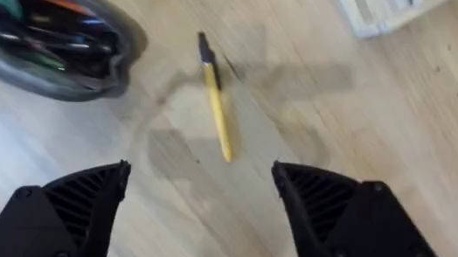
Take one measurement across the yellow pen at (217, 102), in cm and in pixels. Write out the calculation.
Actual size: about 14.5 cm
Edges: (203, 32), (229, 162)
Apparent size = sqrt((229 - 203)^2 + (162 - 32)^2) = 133 px
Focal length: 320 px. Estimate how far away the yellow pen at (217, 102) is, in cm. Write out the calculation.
Distance from the camera = focal length * actual size / apparent size = 320 * 14.5 / 133 = 34.9 cm
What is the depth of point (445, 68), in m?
0.34
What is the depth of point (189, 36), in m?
0.34
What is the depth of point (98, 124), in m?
0.37
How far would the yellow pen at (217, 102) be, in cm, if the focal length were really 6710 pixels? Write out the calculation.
Distance from the camera = focal length * actual size / apparent size = 6710 * 14.5 / 133 = 731.5 cm
